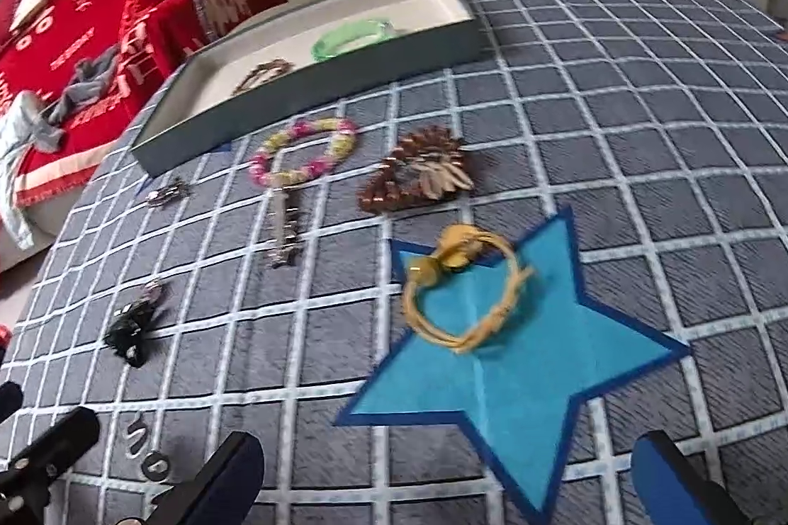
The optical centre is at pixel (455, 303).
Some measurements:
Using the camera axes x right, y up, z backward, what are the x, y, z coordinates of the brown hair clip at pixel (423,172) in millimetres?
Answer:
(-11, 68, -205)
